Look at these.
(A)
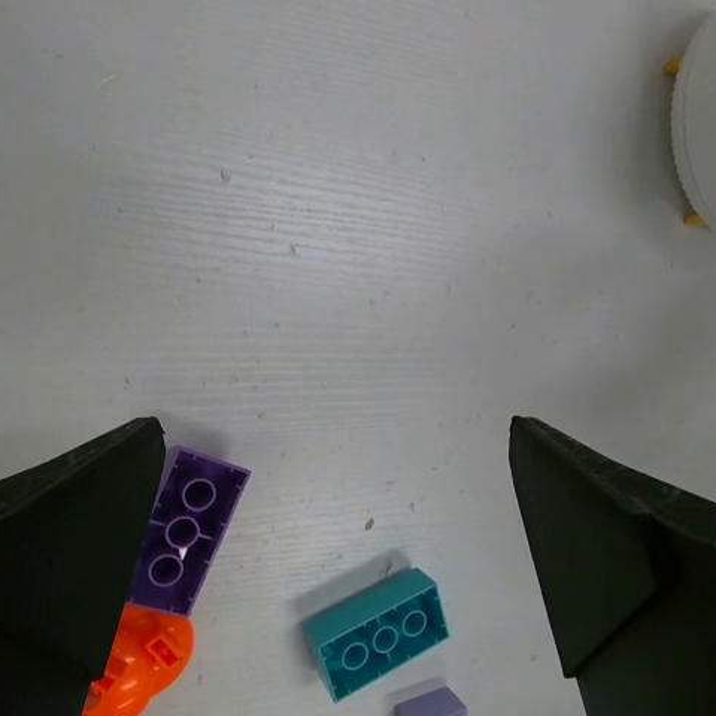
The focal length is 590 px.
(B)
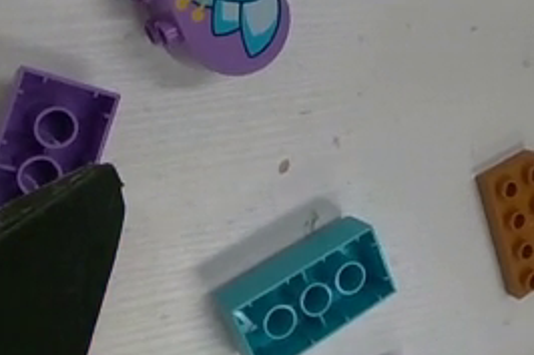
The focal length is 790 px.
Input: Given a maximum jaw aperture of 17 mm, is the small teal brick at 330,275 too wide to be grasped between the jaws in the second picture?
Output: Yes
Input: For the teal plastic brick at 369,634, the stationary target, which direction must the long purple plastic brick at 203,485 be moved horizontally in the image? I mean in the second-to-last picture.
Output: right
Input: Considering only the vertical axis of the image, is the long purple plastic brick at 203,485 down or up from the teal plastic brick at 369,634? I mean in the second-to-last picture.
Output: up
